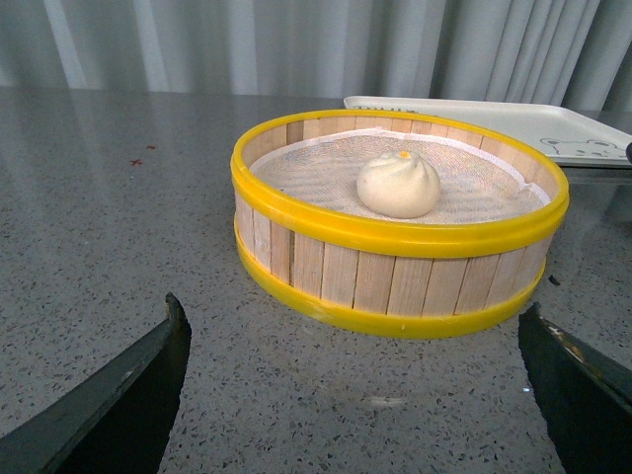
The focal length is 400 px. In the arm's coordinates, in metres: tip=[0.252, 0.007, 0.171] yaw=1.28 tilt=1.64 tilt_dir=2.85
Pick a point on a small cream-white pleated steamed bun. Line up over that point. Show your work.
Small cream-white pleated steamed bun: at (398, 183)
Going straight down, the gripper lands: below the image
Gap right in the image ≈ 0.045 m
Gap up in the image ≈ 0.161 m
Image right, in the arm's axes = (cos(yaw), sin(yaw)) = (cos(1.28), sin(1.28)) = (0.287, 0.958)
Image up, in the arm's axes = (-sin(yaw), cos(yaw)) = (-0.958, 0.287)
Move = gap right × image right + gap up × image up = 0.045 × (0.287, 0.958) + 0.161 × (-0.958, 0.287) = (-0.141, 0.089) m
New position = tip + move = (0.252, 0.007) + (-0.141, 0.089) = (0.111, 0.096) m
Distance to move = √((-0.141)² + 0.089²) = 0.167 m
Lined up before moving (within 0.02 m)? 0.167 ≥ 0.02, so no
